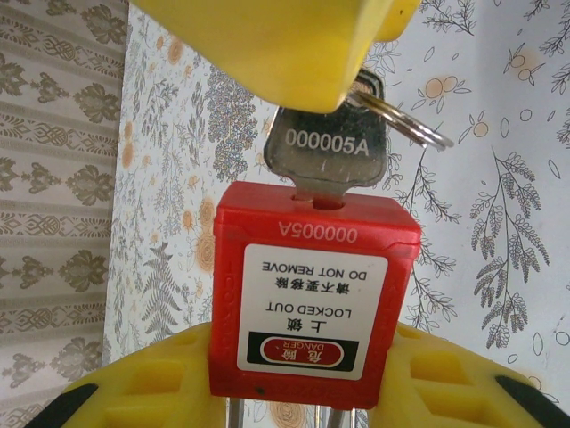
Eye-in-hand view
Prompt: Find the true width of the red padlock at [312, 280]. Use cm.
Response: I'd put it at 3.6cm.

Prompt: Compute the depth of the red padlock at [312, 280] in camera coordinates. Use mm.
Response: Depth: 65mm.

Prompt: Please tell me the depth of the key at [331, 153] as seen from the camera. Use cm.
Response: Estimated at 6.6cm.

